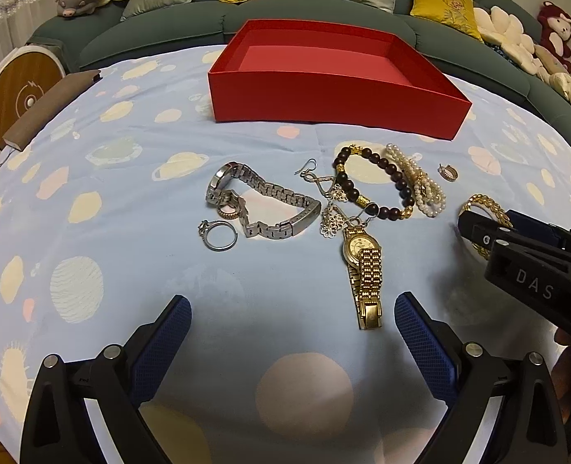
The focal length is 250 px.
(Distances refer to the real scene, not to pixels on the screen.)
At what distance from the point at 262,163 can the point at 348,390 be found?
157mm

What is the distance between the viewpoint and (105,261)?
0.444ft

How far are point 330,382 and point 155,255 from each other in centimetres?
12.1

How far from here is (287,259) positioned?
0.14m

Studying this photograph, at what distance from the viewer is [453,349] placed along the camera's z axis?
0.213ft

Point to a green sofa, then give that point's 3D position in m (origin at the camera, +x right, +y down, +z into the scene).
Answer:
[168,28], at (-0.438, -0.743, 0.639)

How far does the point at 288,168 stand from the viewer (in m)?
0.18

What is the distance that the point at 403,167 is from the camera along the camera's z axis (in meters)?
0.18

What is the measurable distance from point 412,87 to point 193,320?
231mm

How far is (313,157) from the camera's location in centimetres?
18.8

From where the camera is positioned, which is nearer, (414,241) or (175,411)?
(175,411)

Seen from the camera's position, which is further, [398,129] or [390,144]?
[398,129]

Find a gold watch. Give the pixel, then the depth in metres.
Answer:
(364, 263), 0.131 metres

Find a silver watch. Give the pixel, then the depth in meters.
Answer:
(259, 197), 0.167 meters

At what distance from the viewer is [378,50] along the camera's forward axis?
32.3cm

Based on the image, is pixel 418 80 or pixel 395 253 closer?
pixel 395 253

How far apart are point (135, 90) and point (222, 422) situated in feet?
1.20

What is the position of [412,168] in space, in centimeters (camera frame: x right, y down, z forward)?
(9.5, -4.8, 17.0)

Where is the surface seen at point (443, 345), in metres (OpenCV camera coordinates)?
(0.053, 0.038, 0.067)

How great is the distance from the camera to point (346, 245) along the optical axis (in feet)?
0.47

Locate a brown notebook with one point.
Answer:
(49, 106)

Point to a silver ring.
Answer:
(218, 234)

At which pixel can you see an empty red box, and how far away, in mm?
(334,106), 194 mm
